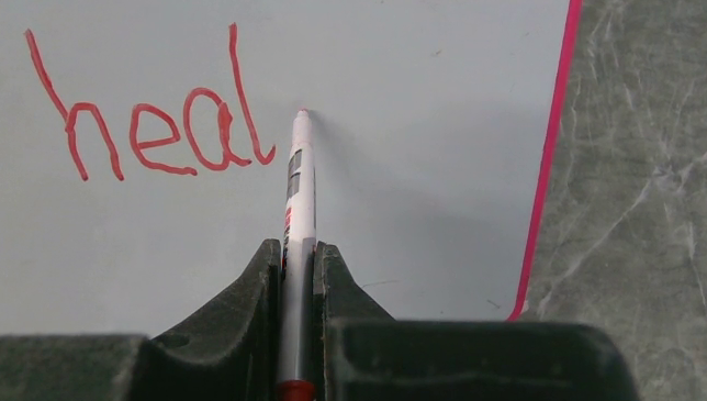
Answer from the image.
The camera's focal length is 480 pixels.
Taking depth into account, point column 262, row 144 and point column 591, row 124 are 33.9 centimeters apart.
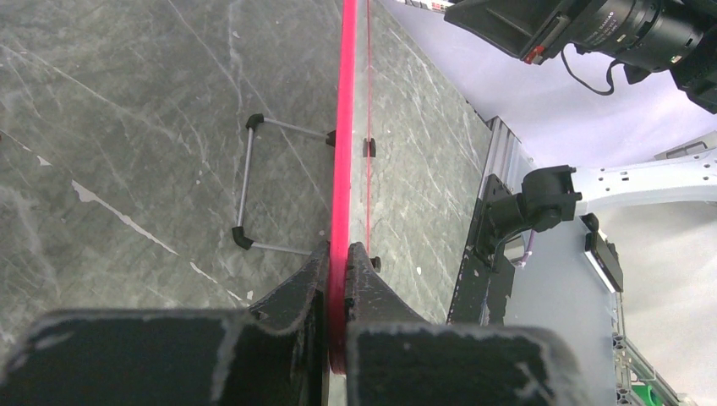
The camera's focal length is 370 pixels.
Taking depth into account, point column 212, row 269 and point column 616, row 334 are 94.2 centimeters apart.
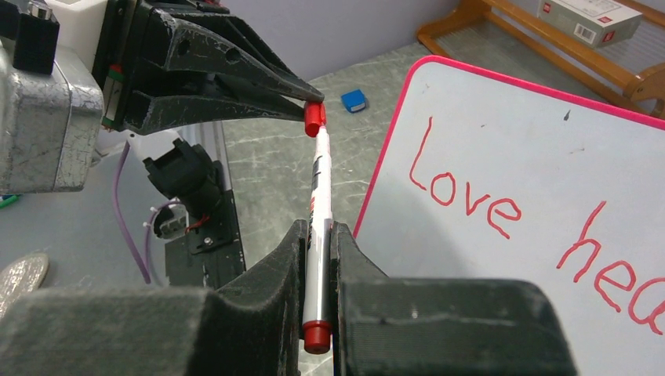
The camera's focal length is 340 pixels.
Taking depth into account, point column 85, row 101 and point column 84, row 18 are 6.4 centimeters apart.
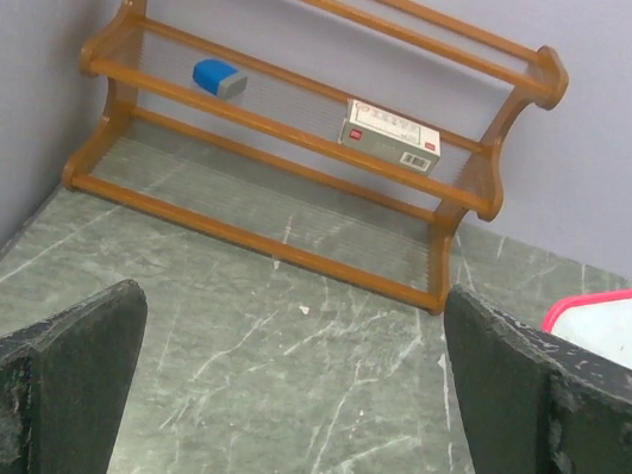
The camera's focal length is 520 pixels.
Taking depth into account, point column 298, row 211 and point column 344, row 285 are 13.3 centimeters apart.
